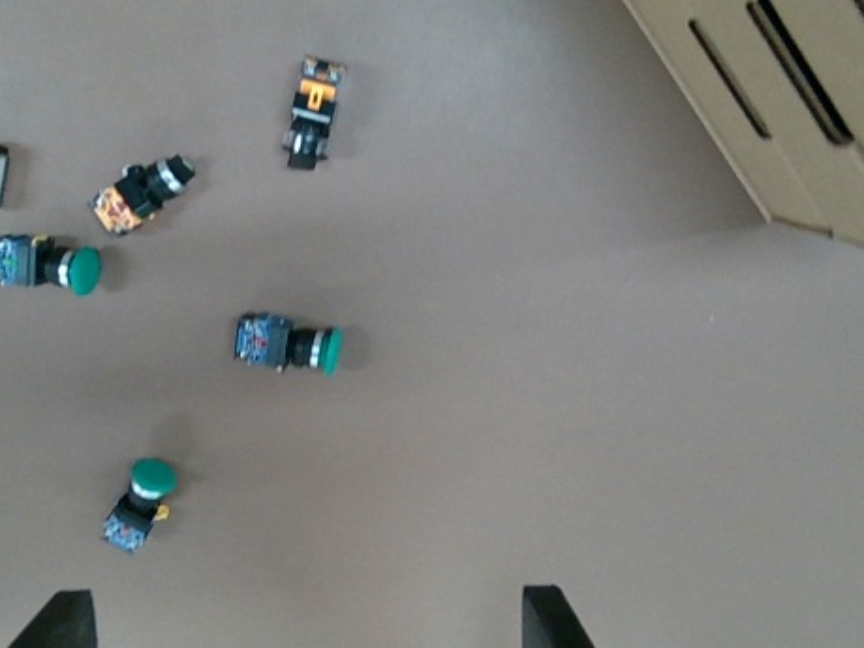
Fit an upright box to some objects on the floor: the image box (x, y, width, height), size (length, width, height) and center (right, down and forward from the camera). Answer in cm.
1. small toy figure: [284, 56, 63, 113], [7.6, 3.0, 3.3], [-8.4, -14.8, 51.3] cm
2. small toy figure: [233, 314, 111, 62], [8.0, 3.8, 3.0], [-10.9, 1.2, 55.8] cm
3. small toy figure: [103, 458, 74, 96], [7.9, 4.1, 3.1], [-24.2, 15.1, 59.0] cm

